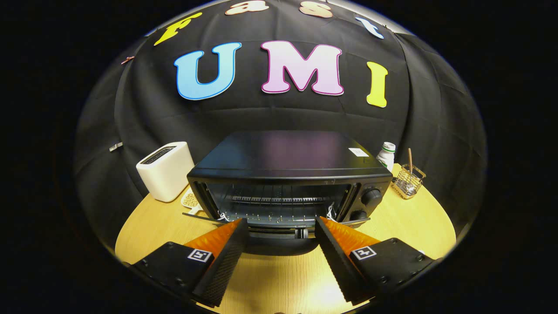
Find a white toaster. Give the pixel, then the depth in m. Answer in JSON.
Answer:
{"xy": [165, 170], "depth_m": 0.334}

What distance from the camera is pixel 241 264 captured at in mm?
212

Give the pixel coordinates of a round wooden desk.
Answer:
(414, 231)

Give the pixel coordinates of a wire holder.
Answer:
(408, 181)

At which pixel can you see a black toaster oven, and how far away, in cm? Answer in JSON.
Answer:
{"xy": [290, 175], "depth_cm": 18.8}

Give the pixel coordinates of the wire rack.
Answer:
[274,202]

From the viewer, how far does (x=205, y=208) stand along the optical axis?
0.229 metres

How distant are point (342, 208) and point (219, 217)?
0.242 metres

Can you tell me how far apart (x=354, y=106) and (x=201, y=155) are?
2.604 ft

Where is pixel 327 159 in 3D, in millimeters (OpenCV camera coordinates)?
(73, -6, 225)

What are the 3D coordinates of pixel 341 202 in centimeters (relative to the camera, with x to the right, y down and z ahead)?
(10.7, 8.1, 23.3)

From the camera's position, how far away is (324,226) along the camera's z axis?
120 mm

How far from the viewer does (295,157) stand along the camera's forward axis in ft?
0.767

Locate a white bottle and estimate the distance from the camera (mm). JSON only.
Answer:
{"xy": [386, 155], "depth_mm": 313}

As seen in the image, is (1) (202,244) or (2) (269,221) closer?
(1) (202,244)

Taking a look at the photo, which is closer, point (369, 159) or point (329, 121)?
point (369, 159)

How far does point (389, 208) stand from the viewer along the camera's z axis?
1.060 ft

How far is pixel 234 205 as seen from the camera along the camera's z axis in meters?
0.337

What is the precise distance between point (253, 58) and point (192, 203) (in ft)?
2.131

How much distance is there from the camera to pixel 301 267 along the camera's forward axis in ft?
0.682

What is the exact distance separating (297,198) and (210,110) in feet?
1.732

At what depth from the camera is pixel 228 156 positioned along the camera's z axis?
0.778 ft

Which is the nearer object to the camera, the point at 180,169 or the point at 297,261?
the point at 297,261
